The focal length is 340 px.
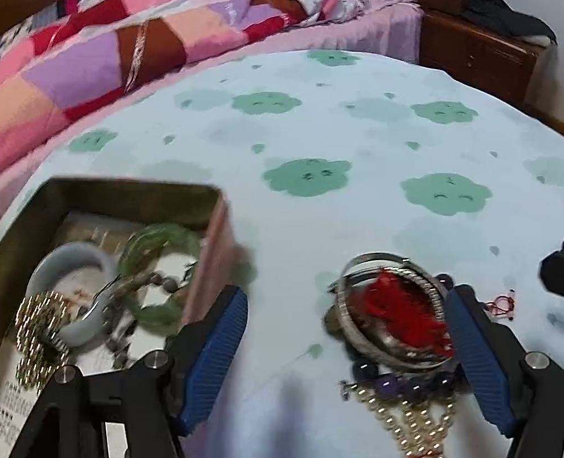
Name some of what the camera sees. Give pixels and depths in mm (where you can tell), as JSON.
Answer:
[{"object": "tin", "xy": [80, 290], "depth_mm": 197}, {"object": "red tassel", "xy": [405, 310], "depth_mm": 150}, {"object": "clothed table", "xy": [397, 129], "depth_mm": 291}, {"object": "pearl necklace", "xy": [422, 457]}]

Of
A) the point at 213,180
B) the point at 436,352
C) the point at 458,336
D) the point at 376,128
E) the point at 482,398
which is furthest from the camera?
the point at 376,128

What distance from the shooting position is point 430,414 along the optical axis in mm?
137

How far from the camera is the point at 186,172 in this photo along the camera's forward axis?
0.274m

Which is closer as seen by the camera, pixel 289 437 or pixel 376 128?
pixel 289 437

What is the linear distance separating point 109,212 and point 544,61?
159.1 centimetres

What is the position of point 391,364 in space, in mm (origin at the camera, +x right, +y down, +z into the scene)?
(47, 63, 142)

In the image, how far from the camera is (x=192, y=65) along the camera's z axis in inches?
31.42

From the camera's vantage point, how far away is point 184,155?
288mm

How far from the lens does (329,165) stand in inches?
10.48

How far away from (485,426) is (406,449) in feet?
0.137

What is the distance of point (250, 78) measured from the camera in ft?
1.212

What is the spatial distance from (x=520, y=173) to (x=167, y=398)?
0.300 meters

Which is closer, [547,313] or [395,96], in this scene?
[547,313]

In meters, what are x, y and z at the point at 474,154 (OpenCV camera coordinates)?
(0.167, -0.065, 0.262)

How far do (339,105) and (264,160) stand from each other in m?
0.106

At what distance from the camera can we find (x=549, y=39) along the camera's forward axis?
92.7 centimetres

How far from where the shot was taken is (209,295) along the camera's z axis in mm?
163
